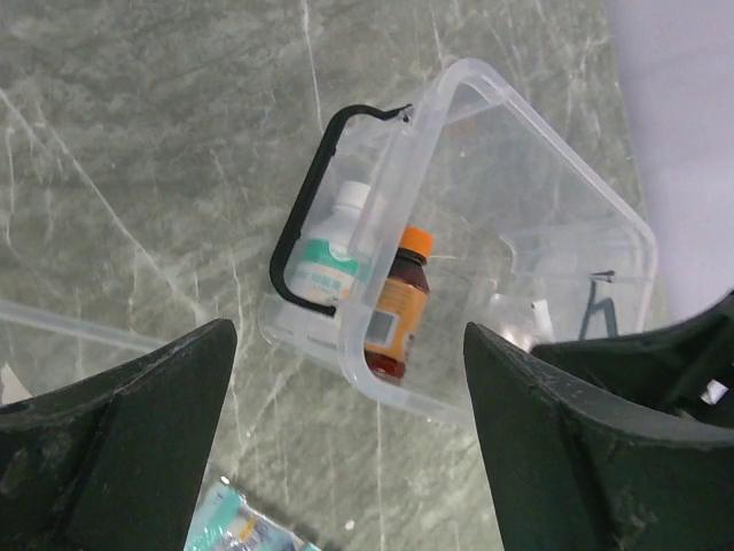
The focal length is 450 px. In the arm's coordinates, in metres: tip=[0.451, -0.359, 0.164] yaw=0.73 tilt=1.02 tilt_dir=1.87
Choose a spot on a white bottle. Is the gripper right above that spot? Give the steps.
White bottle: at (325, 274)
Where the gripper would land: (236, 312)
Gap right in the image ≈ 0.037 m
Gap up in the image ≈ 0.022 m
Image right, in the arm's axes = (cos(yaw), sin(yaw)) = (cos(0.73), sin(0.73)) = (0.745, 0.667)
Image up, in the arm's axes = (-sin(yaw), cos(yaw)) = (-0.667, 0.745)
Move = gap right × image right + gap up × image up = 0.037 × (0.745, 0.667) + 0.022 × (-0.667, 0.745) = (0.013, 0.041) m
Target = tip + move = (0.451, -0.359) + (0.013, 0.041) = (0.464, -0.318) m
Length of the move = √(0.013² + 0.041²) = 0.043 m
Lined up (within 0.02 m)? 0.043 ≥ 0.02, so no
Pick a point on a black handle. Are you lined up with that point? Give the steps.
Black handle: at (327, 148)
Where the gripper would land: (236, 312)
Gap right in the image ≈ 0.054 m
Gap up in the image ≈ 0.104 m
Image right, in the arm's axes = (cos(yaw), sin(yaw)) = (cos(0.73), sin(0.73)) = (0.745, 0.667)
Image up, in the arm's axes = (-sin(yaw), cos(yaw)) = (-0.667, 0.745)
Move = gap right × image right + gap up × image up = 0.054 × (0.745, 0.667) + 0.104 × (-0.667, 0.745) = (-0.029, 0.113) m
Target = tip + move = (0.451, -0.359) + (-0.029, 0.113) = (0.422, -0.246) m
Length of the move = √((-0.029)² + 0.113²) = 0.117 m
Lined up (within 0.02 m)? 0.117 ≥ 0.02, so no
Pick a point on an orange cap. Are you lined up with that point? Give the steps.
Orange cap: at (416, 240)
Where the gripper would land: (236, 312)
Gap right in the image ≈ 0.110 m
Gap up in the image ≈ 0.046 m
Image right, in the arm's axes = (cos(yaw), sin(yaw)) = (cos(0.73), sin(0.73)) = (0.745, 0.667)
Image up, in the arm's axes = (-sin(yaw), cos(yaw)) = (-0.667, 0.745)
Move = gap right × image right + gap up × image up = 0.110 × (0.745, 0.667) + 0.046 × (-0.667, 0.745) = (0.051, 0.108) m
Target = tip + move = (0.451, -0.359) + (0.051, 0.108) = (0.502, -0.251) m
Length of the move = √(0.051² + 0.108²) = 0.119 m
Lined up (within 0.02 m)? 0.119 ≥ 0.02, so no
